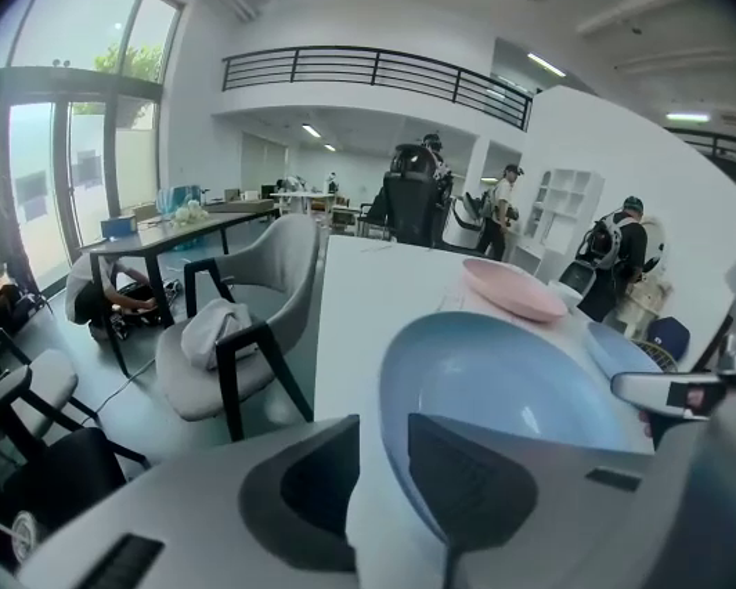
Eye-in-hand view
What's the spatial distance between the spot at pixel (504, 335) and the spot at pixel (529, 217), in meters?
Around 3.60 m.
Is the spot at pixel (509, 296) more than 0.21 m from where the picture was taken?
yes
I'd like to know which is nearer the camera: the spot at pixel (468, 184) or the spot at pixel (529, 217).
The spot at pixel (529, 217) is closest.
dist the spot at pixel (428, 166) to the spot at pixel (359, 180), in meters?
Straight line: 5.73 m.
